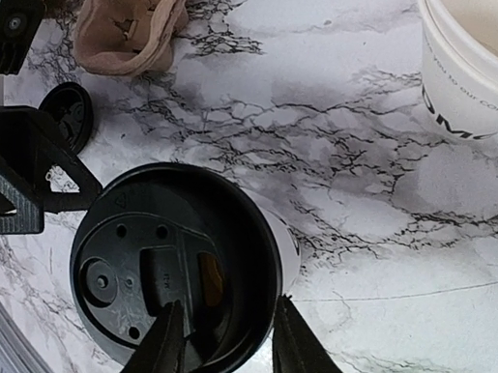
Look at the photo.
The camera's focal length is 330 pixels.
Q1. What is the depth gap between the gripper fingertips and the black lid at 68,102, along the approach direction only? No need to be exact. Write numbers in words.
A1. Two hundred sixty millimetres.

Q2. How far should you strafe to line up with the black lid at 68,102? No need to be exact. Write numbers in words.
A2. Left: one hundred sixty-eight millimetres.

